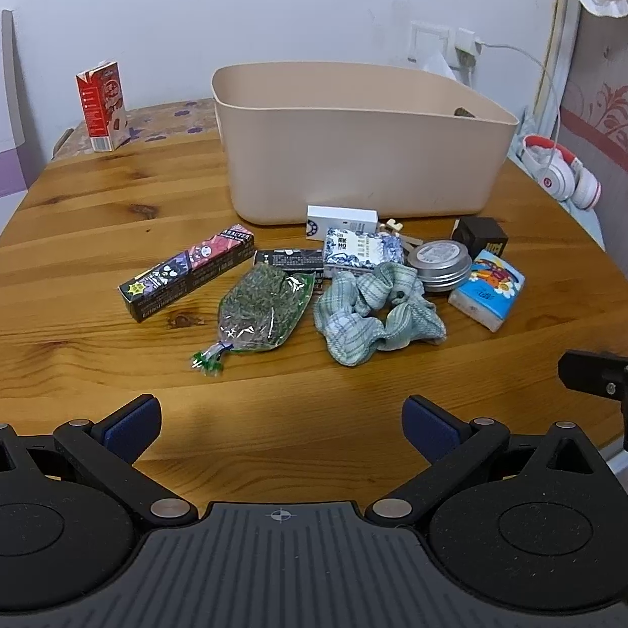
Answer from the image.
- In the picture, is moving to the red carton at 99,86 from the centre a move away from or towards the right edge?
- Away from.
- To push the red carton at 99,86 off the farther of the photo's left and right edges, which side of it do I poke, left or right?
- Left.
